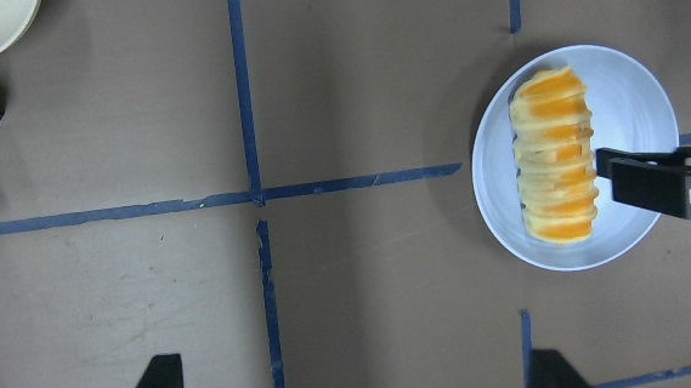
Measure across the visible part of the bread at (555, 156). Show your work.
True size ≈ 15.0 cm
Edges: (546, 70), (564, 243)
Size in the image = √((564 - 546)² + (243 - 70)²) = 174 px
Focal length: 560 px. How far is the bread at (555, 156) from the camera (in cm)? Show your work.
Depth = focal length × true size / size in the image = 560 × 15.0 / 174 = 48.3 cm
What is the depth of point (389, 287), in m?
0.514
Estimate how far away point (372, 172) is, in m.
0.498
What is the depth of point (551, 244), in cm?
52.6
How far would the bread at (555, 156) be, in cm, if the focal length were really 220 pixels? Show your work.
Depth = focal length × true size / size in the image = 220 × 15.0 / 174 = 19.0 cm
